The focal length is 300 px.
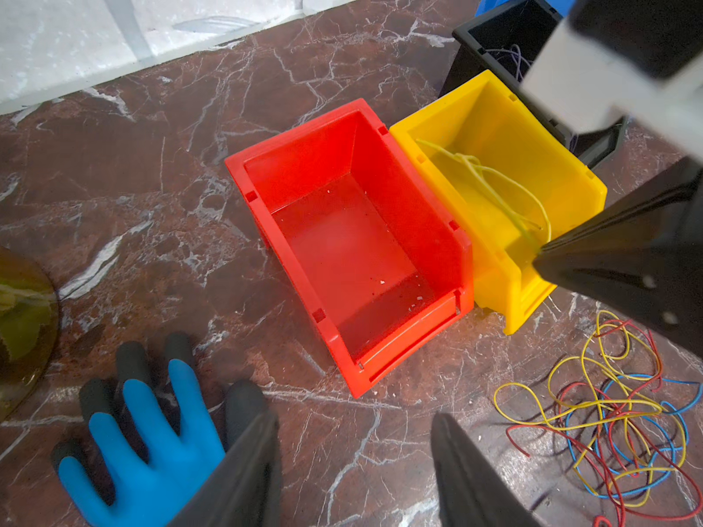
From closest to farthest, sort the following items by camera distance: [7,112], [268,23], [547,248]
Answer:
[547,248], [7,112], [268,23]

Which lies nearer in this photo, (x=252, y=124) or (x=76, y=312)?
(x=76, y=312)

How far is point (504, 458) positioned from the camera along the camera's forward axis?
0.24 meters

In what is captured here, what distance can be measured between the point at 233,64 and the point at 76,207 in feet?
0.69

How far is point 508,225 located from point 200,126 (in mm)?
333

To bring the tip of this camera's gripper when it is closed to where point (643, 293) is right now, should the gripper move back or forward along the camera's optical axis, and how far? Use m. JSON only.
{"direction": "forward", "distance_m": 0.032}

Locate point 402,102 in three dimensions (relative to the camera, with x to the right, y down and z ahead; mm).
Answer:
(60, -177, 345)

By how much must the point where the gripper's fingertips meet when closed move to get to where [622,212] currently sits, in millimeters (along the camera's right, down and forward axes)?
(119, -71, 33)

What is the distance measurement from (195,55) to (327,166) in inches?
8.44

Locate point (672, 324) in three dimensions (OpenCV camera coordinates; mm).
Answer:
(133, 24, 122)

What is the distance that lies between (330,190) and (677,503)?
0.39 metres

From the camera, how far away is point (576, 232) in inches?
6.05

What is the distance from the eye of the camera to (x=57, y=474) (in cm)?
20.7

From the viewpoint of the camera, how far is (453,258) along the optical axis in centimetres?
22.1

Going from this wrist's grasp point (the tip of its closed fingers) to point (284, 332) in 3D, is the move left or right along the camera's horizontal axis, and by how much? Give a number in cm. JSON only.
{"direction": "left", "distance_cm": 5.7}

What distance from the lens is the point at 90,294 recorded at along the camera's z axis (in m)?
0.24

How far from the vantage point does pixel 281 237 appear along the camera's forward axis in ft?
0.64

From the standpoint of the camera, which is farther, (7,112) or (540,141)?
(7,112)

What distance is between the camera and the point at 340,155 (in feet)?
0.89

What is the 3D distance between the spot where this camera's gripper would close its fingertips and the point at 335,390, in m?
0.15

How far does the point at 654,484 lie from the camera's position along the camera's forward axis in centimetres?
24.5

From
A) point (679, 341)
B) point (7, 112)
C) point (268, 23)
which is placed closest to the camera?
point (679, 341)

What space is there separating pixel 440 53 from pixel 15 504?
557mm

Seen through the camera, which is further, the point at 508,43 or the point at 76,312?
the point at 508,43

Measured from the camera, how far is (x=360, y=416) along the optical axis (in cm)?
23.8

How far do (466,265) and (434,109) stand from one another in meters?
0.12

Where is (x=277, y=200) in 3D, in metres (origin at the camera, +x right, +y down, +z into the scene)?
(-0.068, -0.054, 0.270)
